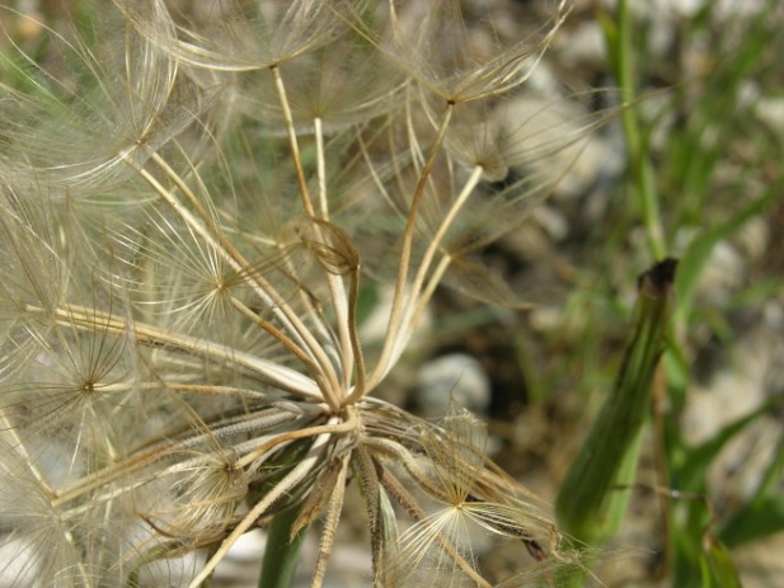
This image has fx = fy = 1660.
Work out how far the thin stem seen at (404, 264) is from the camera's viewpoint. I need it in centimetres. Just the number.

17.3

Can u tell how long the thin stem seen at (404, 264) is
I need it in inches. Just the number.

1.2

